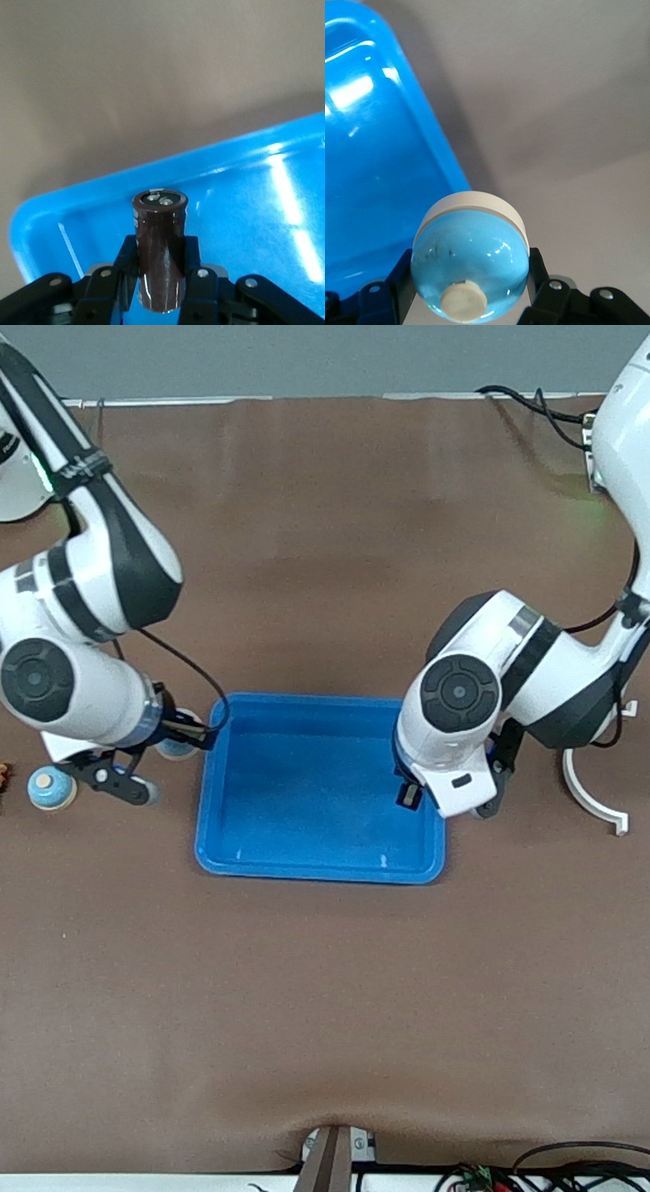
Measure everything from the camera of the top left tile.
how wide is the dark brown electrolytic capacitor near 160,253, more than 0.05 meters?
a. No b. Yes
a.

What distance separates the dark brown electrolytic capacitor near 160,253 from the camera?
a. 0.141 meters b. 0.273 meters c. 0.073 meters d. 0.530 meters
a.

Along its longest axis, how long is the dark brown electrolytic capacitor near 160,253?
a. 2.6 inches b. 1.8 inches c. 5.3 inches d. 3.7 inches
a.

